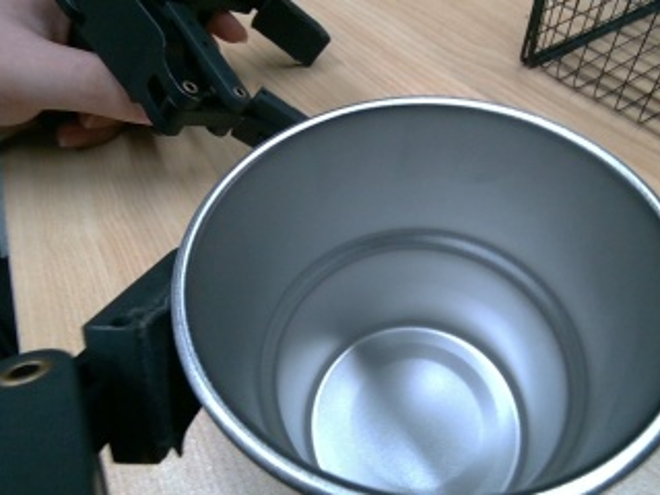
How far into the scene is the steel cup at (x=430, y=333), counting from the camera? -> 11.5 cm.
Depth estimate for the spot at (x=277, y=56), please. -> 28.3 cm.
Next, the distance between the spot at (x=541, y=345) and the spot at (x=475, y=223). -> 3.0 cm.
